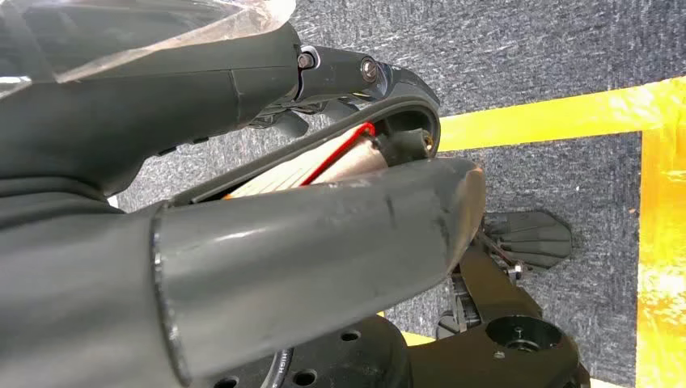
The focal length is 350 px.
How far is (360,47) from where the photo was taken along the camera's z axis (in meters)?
0.839
